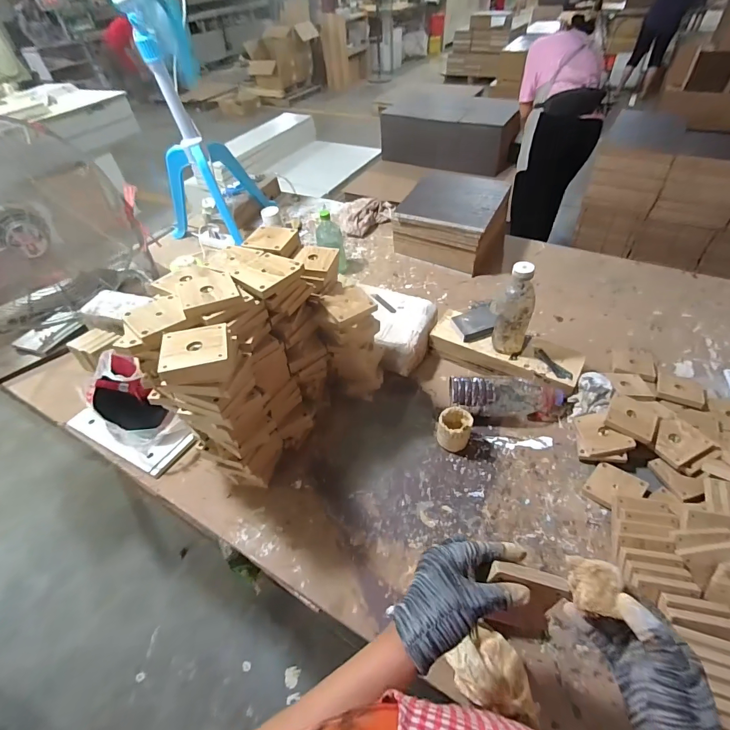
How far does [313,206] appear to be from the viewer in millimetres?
1568

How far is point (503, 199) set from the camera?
1153mm

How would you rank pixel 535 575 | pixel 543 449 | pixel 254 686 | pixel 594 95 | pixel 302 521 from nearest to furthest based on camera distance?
pixel 535 575, pixel 302 521, pixel 543 449, pixel 254 686, pixel 594 95

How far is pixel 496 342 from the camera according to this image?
0.869 meters

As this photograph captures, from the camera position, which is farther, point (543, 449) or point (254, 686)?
point (254, 686)

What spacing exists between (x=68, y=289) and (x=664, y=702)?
1442 mm

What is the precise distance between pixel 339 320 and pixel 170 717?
4.315 feet

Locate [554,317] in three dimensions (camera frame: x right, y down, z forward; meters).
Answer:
(0.517, -0.130, 1.041)

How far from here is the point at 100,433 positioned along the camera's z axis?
2.745 feet

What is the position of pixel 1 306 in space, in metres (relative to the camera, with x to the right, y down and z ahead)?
(-1.012, -0.162, 1.065)

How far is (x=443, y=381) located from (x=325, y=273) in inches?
16.12

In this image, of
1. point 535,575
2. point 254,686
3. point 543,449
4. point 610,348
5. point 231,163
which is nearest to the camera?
point 535,575

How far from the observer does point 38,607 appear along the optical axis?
4.429 feet

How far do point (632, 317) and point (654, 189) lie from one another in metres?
1.125

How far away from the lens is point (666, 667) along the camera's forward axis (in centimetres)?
30.6

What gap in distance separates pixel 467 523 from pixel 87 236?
1.587 m

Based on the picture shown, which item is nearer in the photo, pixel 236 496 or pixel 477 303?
pixel 236 496

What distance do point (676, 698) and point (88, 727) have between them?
1.555 m

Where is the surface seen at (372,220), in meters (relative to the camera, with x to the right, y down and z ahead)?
(0.026, -0.525, 1.393)

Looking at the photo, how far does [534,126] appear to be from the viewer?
6.098 ft

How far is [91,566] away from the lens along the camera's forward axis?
143.7 centimetres

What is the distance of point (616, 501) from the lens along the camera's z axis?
2.171ft

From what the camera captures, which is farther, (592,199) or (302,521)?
(592,199)
